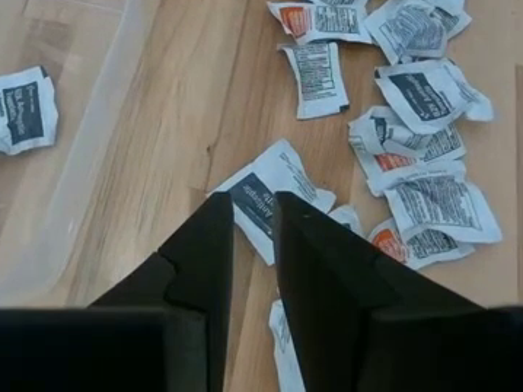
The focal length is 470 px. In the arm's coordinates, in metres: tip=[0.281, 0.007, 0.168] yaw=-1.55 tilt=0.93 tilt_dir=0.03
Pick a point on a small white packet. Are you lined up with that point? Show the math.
Small white packet: pixel (6, 102)
Where the gripper would land if lowered straight down: (236, 333)
Error right in the picture ≈ -0.127 m
Error up in the picture ≈ 0.116 m
Picture right, in the arm's axes = (cos(yaw), sin(yaw)) = (cos(-1.55), sin(-1.55)) = (0.021, -1.000)
Picture up, in the arm's axes = (-sin(yaw), cos(yaw)) = (1.000, 0.021)
Move = error right × picture right + error up × picture up = -0.127 × (0.021, -1.000) + 0.116 × (1.000, 0.021) = (0.113, 0.129) m
Target = tip + move = (0.281, 0.007) + (0.113, 0.129) = (0.394, 0.136) m
Length of the move = √(0.113² + 0.129²) = 0.171 m
Lined up (within 0.02 m)? 0.171 ≥ 0.02, so no
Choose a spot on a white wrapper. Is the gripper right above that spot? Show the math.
White wrapper: pixel (313, 57)
Where the gripper would land if lowered straight down: (236, 333)
Error right in the picture ≈ 0.048 m
Error up in the picture ≈ 0.145 m
Picture right, in the arm's axes = (cos(yaw), sin(yaw)) = (cos(-1.55), sin(-1.55)) = (0.021, -1.000)
Picture up, in the arm's axes = (-sin(yaw), cos(yaw)) = (1.000, 0.021)
Move = error right × picture right + error up × picture up = 0.048 × (0.021, -1.000) + 0.145 × (1.000, 0.021) = (0.146, -0.045) m
Target = tip + move = (0.281, 0.007) + (0.146, -0.045) = (0.427, -0.038) m
Length of the move = √(0.146² + (-0.045)²) = 0.153 m
Lined up (within 0.02 m)? 0.153 ≥ 0.02, so no
